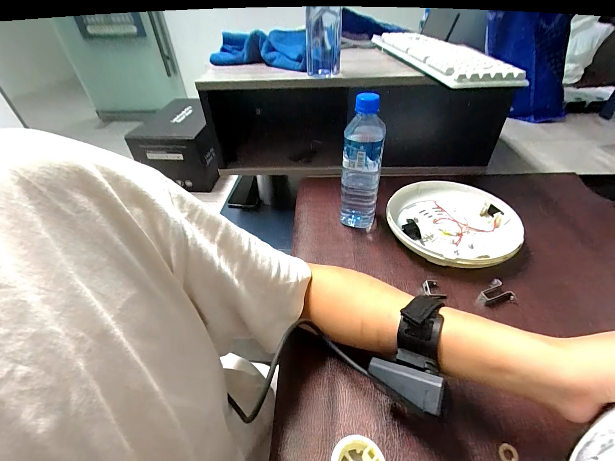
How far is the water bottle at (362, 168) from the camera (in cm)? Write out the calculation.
Edges: (370, 92), (351, 227)
True span ≈ 22.3 cm
Span in the image = √((370 − 351)² + (227 − 92)²) = 136 px
Focal length ≈ 290 px
Distance from the camera = focal length × true span ÷ span in the image = 290 × 22.3 ÷ 136 = 47.6 cm
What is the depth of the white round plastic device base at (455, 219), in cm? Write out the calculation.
Edges: (385, 214), (524, 234)
True span ≈ 23.8 cm
Span in the image = √((524 − 385)² + (234 − 214)²) = 140 px
Distance from the camera = focal length × true span ÷ span in the image = 290 × 23.8 ÷ 140 = 49.3 cm
